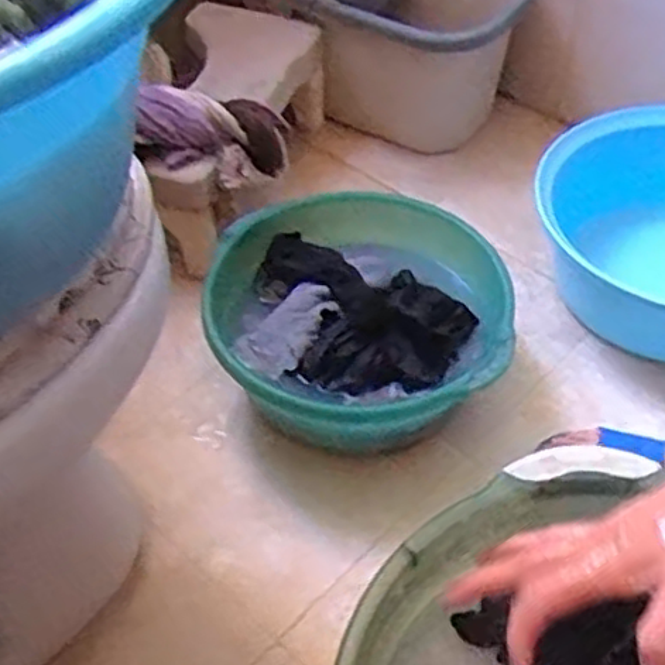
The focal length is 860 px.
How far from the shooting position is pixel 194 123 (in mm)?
1027

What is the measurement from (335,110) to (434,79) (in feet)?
0.510

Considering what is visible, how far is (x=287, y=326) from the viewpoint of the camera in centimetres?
96.5

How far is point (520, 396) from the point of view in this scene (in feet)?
3.274

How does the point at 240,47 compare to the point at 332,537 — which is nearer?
the point at 332,537

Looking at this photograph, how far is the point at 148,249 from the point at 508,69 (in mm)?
899

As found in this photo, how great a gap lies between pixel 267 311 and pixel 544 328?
1.184 ft

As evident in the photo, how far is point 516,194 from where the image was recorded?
1.301 m

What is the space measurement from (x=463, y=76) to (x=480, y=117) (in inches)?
2.65

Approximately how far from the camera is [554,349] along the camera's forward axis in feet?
3.520

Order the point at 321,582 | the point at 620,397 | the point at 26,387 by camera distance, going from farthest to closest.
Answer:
the point at 620,397 > the point at 321,582 > the point at 26,387

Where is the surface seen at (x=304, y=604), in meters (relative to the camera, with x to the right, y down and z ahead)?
(-0.028, 0.270, 0.836)

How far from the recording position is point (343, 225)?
3.432 feet

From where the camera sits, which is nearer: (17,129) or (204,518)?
(17,129)

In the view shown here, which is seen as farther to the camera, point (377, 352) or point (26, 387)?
point (377, 352)

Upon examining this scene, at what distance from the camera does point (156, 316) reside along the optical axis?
62.7 centimetres

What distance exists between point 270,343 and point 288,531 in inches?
8.14

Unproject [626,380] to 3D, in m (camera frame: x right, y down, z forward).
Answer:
(0.349, 0.058, 1.026)

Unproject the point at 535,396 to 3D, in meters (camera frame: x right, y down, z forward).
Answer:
(0.236, 0.074, 1.000)

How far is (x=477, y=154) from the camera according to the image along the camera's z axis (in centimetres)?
132.8

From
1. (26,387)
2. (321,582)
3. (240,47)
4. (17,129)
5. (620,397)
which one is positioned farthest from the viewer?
(240,47)

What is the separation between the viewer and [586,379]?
1.030 meters

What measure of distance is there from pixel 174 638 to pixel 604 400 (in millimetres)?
547
